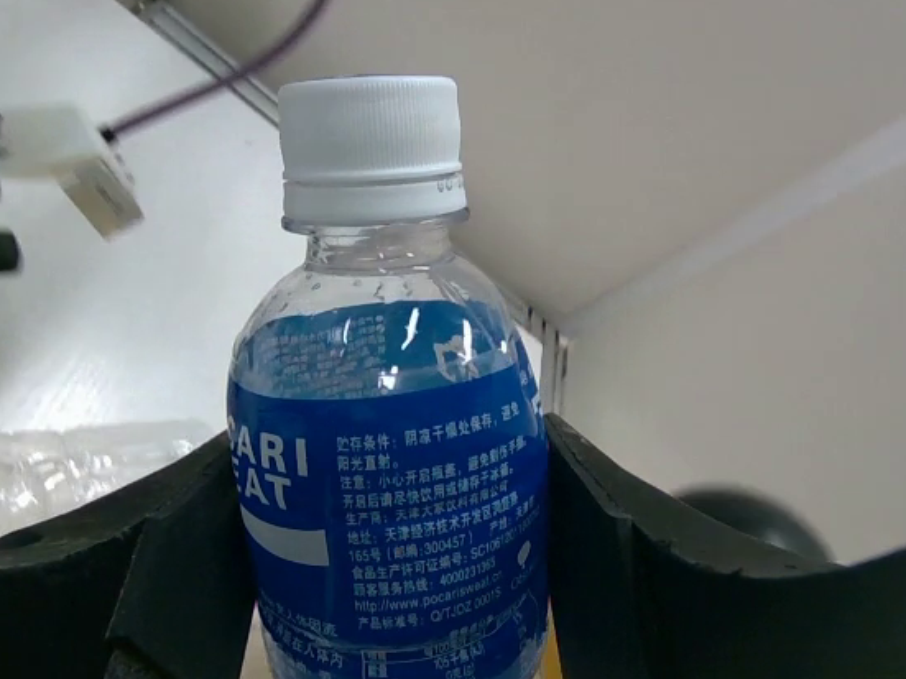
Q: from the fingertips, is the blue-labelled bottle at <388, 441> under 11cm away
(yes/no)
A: yes
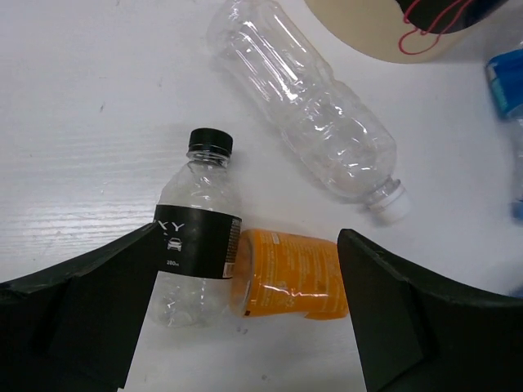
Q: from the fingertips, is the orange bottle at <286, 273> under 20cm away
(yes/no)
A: yes
